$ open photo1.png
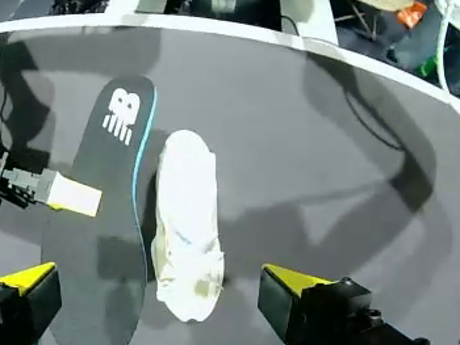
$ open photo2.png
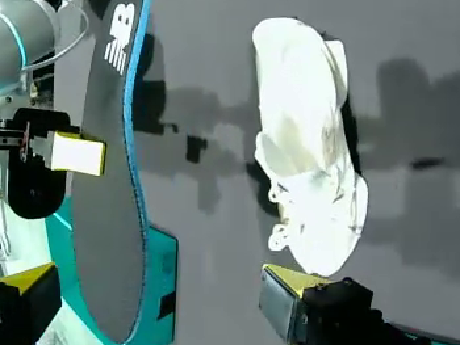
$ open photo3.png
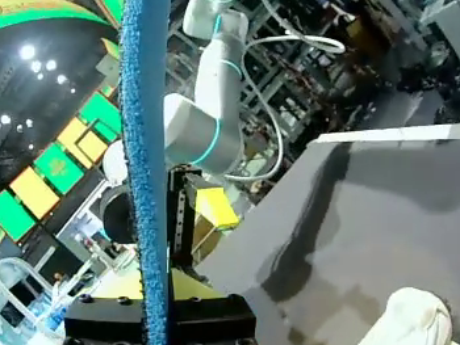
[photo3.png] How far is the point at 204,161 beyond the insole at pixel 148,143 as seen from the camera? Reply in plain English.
Roughly 16.2 inches.
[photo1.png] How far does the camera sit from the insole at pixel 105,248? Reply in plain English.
Somewhere near 7.4 inches.
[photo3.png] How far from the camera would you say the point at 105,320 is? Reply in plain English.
Maybe 2.7 inches.
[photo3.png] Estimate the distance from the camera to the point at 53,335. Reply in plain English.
That's 157.2 inches.
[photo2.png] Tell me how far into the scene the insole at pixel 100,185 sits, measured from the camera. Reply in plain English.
Its depth is about 6.4 inches.
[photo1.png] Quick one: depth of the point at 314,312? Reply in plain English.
3.0 inches, roughly.
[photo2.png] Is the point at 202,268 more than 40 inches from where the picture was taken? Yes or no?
no
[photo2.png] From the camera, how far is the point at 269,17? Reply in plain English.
That's 13.4 inches.
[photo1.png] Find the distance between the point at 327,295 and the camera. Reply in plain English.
Close to 2.9 inches.
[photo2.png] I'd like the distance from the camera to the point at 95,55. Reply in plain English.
Around 6.8 inches.
